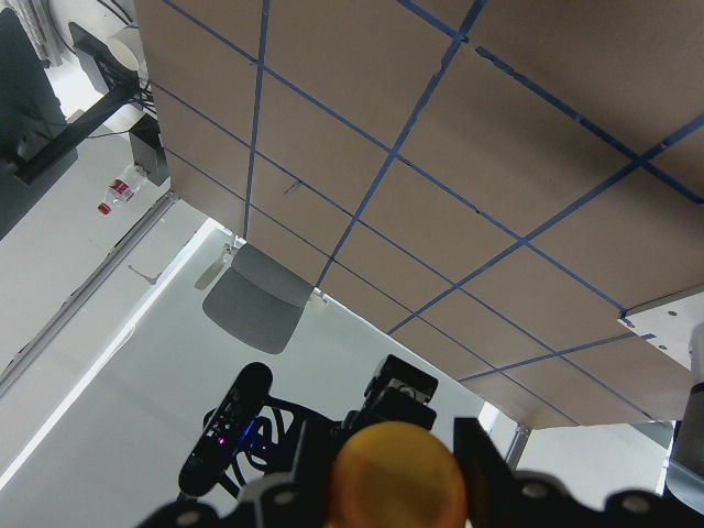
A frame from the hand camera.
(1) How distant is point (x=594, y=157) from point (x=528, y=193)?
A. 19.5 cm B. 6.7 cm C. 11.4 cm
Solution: C. 11.4 cm
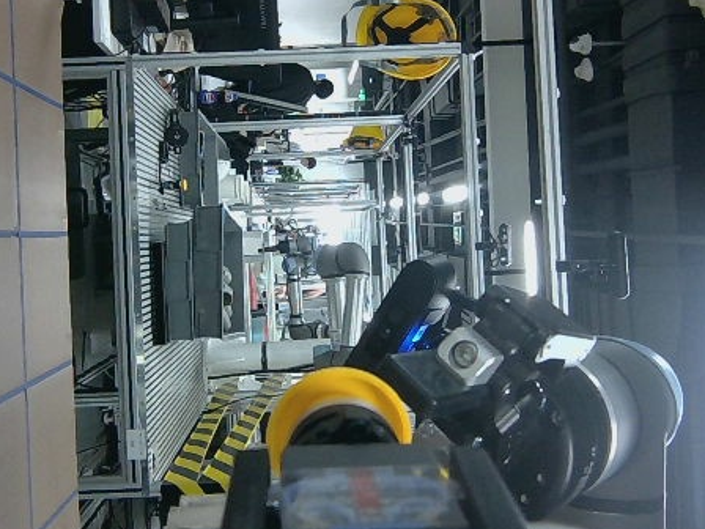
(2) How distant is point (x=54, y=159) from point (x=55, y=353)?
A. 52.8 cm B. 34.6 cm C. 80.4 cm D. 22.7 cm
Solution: B. 34.6 cm
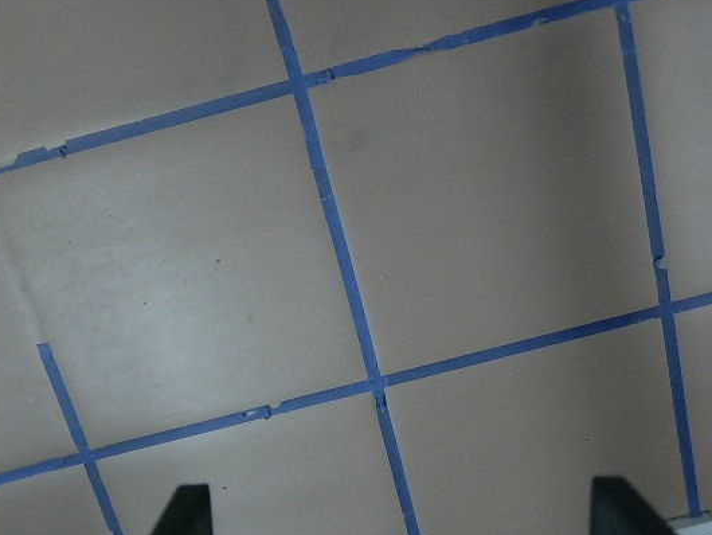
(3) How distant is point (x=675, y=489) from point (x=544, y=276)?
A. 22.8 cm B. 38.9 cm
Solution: A. 22.8 cm
